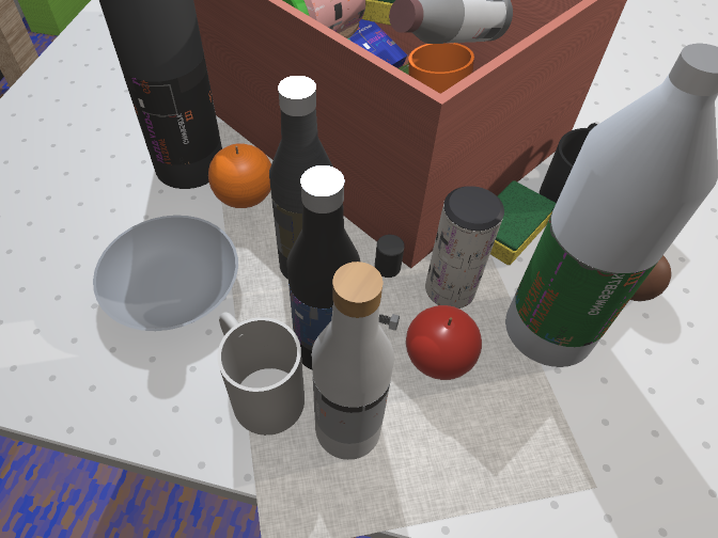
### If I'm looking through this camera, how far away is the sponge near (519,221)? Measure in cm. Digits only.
65.3

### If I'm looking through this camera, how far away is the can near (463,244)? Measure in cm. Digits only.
53.2

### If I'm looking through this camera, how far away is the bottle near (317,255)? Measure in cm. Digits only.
44.0

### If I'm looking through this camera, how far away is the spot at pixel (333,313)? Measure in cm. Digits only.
37.2

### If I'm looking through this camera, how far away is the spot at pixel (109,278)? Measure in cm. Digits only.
60.4

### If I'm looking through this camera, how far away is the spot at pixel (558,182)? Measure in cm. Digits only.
67.2

